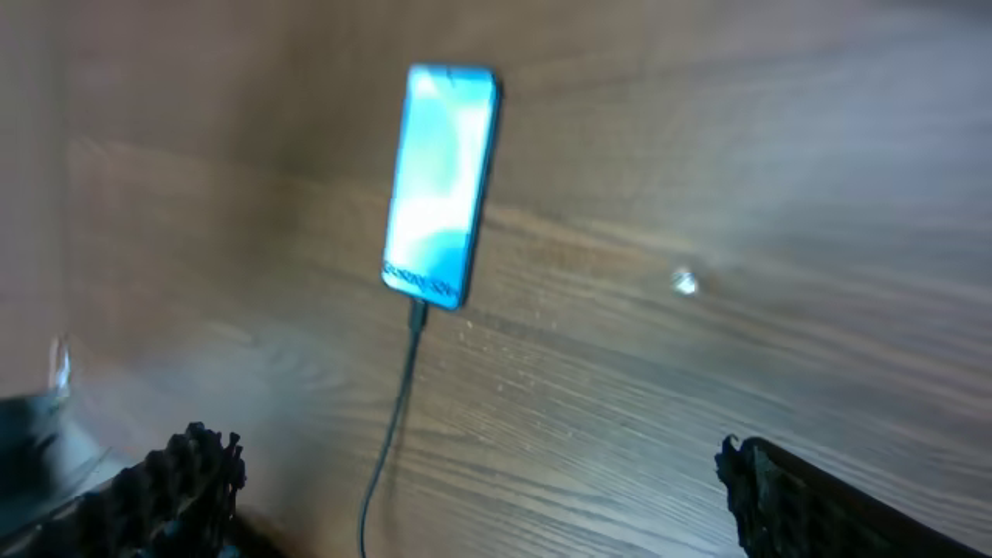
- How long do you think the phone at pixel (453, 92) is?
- roughly 16.0 cm
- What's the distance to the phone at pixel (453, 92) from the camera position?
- roughly 33.8 cm
